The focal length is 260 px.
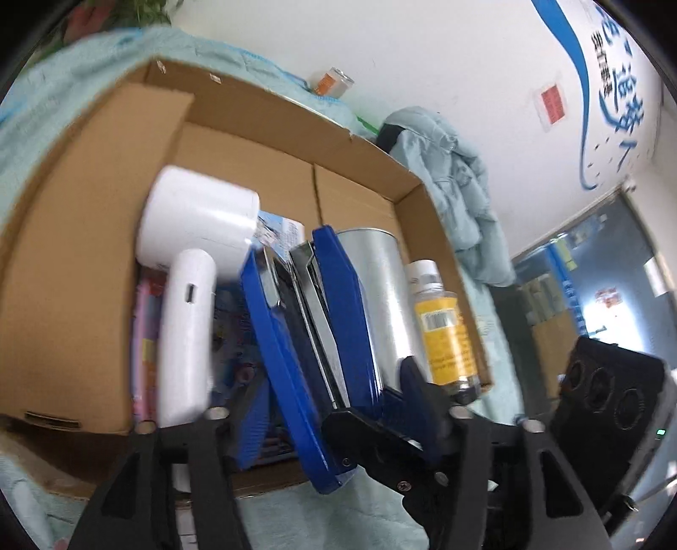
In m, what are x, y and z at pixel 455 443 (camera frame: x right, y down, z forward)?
(0.036, 0.047, 0.066)

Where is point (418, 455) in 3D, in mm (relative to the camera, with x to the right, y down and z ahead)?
(30, 61, 81)

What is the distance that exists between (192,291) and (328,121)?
0.283m

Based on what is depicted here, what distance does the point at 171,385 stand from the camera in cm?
8.2

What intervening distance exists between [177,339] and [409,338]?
14.6 cm

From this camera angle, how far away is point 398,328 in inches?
6.97

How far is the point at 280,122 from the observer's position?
0.264m

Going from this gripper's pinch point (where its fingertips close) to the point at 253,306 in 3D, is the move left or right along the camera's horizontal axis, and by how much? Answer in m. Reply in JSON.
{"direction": "left", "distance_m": 0.040}

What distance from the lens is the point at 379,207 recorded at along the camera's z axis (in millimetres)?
398

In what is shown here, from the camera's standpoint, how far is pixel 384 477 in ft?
0.284

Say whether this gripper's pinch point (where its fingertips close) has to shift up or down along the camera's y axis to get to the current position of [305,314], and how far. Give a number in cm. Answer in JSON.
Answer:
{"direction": "up", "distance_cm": 2.5}

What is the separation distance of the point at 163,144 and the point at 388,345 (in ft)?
0.688

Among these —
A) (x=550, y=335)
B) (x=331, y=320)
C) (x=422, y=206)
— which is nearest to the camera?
(x=331, y=320)

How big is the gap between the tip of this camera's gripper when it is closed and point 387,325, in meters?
0.058

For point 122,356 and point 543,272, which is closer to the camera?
point 122,356

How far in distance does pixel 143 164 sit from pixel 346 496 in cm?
29.4

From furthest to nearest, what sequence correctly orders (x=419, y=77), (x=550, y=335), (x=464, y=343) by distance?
(x=550, y=335) → (x=419, y=77) → (x=464, y=343)

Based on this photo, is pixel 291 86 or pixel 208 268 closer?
pixel 208 268

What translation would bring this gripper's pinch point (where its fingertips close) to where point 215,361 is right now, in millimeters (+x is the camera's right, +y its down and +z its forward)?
(-71, 4, 4)

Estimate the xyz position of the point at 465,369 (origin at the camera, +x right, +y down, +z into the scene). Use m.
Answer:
(0.117, 0.070, 0.213)

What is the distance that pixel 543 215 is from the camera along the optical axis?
4.944ft

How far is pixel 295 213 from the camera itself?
276 mm

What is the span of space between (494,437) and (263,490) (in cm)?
10.5

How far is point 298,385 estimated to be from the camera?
0.360 ft

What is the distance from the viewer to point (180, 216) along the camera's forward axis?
0.325 ft

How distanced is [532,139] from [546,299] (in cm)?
159.8

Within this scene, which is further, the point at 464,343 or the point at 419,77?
the point at 419,77
